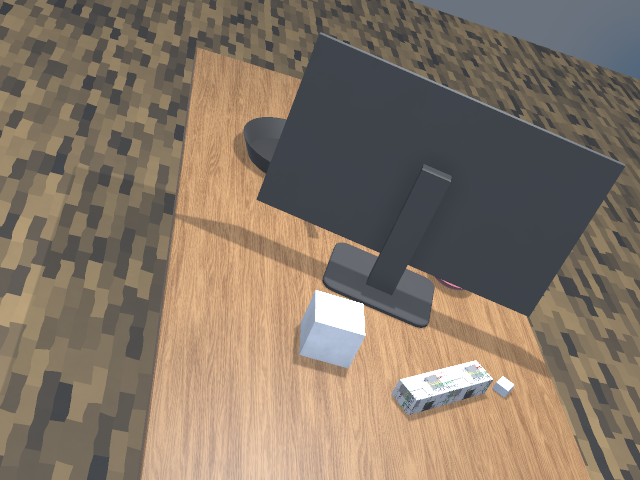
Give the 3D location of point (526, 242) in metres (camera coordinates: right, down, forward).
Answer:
(0.380, 0.005, 1.611)

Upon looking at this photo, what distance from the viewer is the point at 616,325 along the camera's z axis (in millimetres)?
3453

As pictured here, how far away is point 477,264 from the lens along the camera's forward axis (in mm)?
1654

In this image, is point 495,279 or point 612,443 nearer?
point 495,279

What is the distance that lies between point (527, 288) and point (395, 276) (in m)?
0.250

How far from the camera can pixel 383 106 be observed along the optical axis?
1537 mm

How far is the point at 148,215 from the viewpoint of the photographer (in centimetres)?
293.4

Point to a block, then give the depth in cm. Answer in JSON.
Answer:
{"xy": [503, 386], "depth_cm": 157.1}

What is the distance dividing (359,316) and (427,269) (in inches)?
9.96

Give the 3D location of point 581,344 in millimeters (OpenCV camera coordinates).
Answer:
(970, 388, 3247)

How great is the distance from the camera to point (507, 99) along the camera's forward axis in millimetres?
5135

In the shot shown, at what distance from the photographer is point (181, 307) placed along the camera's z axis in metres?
1.463

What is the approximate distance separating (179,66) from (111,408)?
6.911 feet

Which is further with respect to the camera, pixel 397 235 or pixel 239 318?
pixel 397 235

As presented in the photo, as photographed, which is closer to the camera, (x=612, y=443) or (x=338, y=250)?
(x=338, y=250)

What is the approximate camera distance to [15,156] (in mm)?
2936

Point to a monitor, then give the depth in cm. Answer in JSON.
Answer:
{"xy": [428, 186], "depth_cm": 156.6}

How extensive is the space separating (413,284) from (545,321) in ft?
5.527

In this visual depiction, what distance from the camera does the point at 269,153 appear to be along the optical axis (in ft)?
6.535
